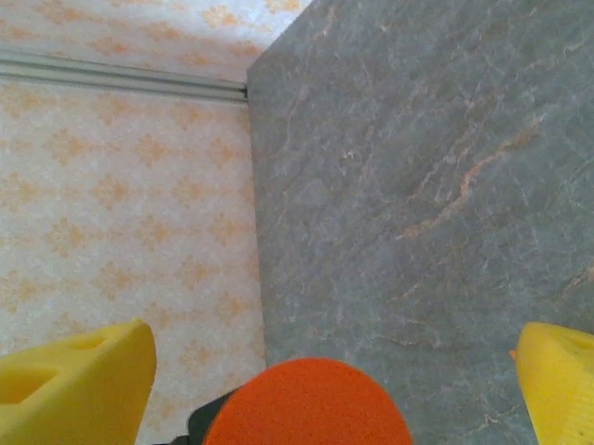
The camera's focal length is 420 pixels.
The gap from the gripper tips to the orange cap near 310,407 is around 2 centimetres.
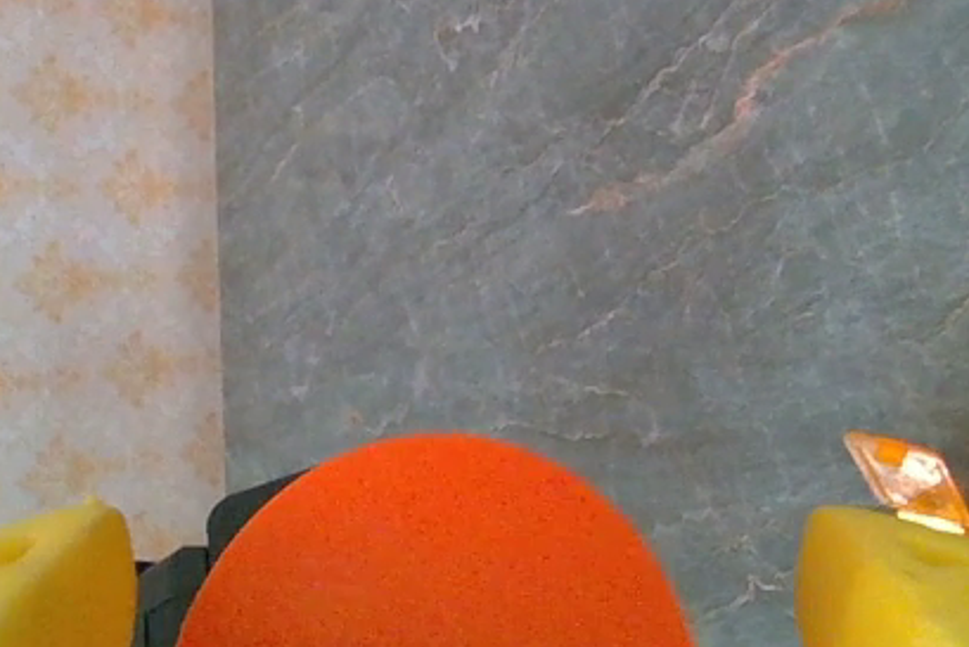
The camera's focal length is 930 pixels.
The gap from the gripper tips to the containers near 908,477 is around 22 centimetres.
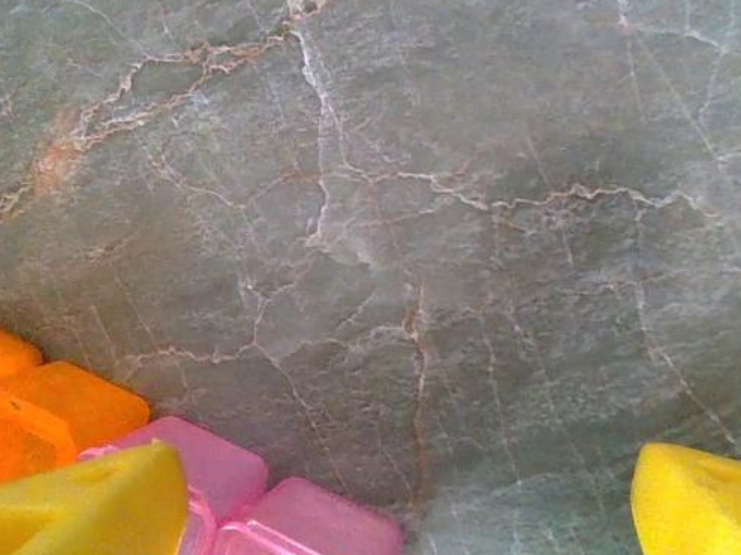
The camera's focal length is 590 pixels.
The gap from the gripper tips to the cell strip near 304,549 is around 2 centimetres.
